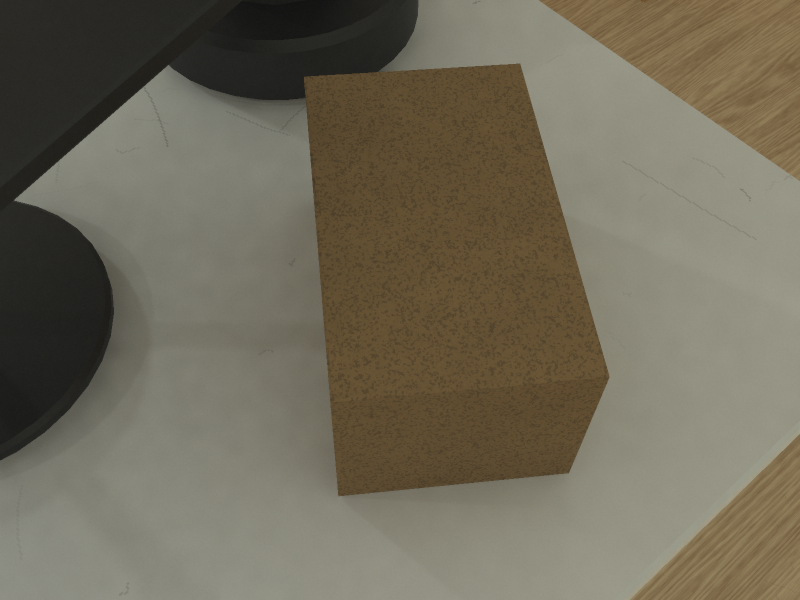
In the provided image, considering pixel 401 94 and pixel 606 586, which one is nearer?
pixel 606 586

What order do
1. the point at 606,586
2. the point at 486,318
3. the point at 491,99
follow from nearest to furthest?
the point at 486,318 → the point at 606,586 → the point at 491,99

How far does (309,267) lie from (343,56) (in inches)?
4.18

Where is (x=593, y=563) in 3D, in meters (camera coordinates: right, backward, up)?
(0.065, -0.303, -0.088)

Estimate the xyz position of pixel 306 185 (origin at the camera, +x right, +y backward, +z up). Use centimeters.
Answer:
(-4.1, -39.7, 5.0)

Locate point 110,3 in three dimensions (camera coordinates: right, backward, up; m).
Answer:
(-0.080, -0.249, 0.082)

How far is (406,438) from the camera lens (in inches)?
11.12

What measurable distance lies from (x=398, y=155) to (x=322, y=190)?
3.0 centimetres

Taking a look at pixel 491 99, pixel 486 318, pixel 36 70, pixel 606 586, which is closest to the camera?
pixel 36 70

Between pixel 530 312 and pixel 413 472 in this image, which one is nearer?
pixel 530 312

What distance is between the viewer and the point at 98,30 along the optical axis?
24.2cm

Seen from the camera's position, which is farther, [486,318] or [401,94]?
[401,94]

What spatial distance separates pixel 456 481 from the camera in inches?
12.39

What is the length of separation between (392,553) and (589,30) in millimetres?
1805

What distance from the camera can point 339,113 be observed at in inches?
12.75

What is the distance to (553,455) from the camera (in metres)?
0.306

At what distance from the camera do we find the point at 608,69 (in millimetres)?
445

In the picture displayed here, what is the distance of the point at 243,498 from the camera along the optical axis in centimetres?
31.3

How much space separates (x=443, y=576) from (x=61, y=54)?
0.646 ft

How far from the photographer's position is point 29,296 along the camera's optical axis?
350mm

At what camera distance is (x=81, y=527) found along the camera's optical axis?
1.004 ft

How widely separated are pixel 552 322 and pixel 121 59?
0.469 ft

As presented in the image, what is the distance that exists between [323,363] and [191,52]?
16.5 centimetres
